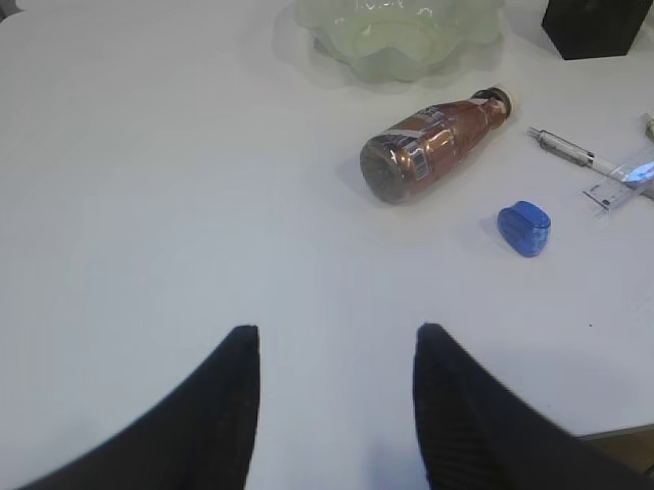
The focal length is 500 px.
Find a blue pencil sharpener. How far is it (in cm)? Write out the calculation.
Pixel: (523, 224)
Endpoints: (507, 208), (544, 245)
Span in pixels = sqrt((544 - 507)^2 + (245 - 208)^2) = 52 px
True span: about 3.9 cm
Distance from the camera = focal length * true span / span in pixels = 500 * 3.9 / 52 = 37.5 cm
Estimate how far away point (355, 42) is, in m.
0.573
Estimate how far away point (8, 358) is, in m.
0.352
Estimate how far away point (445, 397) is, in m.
0.093
